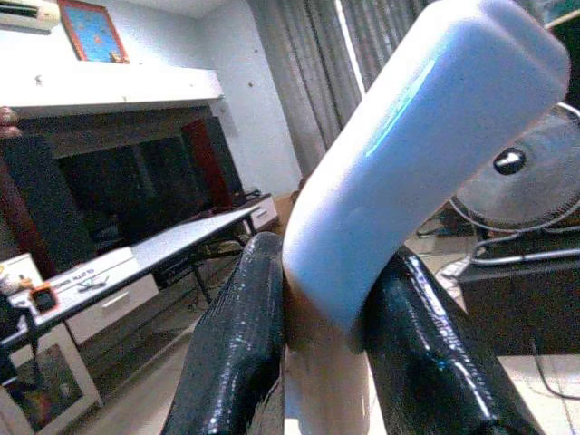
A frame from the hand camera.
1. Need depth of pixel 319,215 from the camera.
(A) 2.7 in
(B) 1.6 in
(A) 2.7 in
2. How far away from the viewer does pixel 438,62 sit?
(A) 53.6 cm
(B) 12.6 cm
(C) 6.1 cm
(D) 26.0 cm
(C) 6.1 cm
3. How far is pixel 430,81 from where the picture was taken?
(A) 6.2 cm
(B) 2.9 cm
(A) 6.2 cm
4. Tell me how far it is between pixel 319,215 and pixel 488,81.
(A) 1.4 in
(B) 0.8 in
(A) 1.4 in
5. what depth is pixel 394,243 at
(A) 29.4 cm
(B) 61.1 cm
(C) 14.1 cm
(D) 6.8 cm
(D) 6.8 cm
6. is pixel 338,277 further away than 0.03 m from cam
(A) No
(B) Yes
(B) Yes
